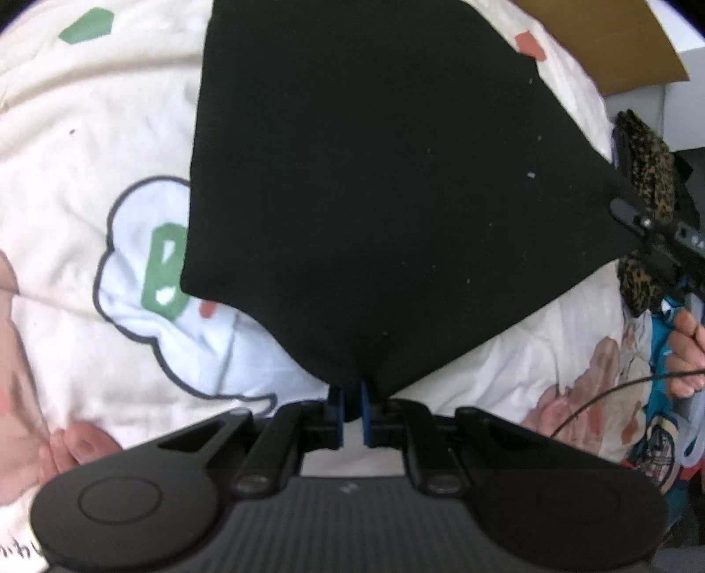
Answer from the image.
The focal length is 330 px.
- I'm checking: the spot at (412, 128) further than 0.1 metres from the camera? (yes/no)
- Yes.
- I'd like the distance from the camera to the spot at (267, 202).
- 0.154 metres.
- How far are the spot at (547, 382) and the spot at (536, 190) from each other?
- 0.178 metres.
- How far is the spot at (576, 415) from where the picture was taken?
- 0.292 metres.
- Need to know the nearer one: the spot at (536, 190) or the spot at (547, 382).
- The spot at (536, 190).
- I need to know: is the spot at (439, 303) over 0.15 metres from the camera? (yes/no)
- Yes.
